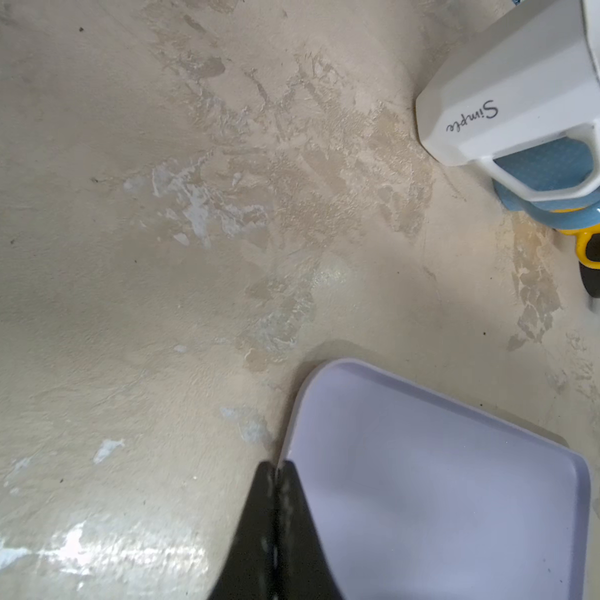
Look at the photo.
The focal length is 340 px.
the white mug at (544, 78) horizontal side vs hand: right
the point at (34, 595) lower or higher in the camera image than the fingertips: lower
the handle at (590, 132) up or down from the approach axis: up
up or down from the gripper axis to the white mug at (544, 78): up
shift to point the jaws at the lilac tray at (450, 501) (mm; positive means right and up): [128, -161]
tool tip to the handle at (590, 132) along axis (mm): 146
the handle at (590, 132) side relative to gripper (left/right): right
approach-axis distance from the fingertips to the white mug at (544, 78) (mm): 151
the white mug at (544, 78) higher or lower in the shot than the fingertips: higher
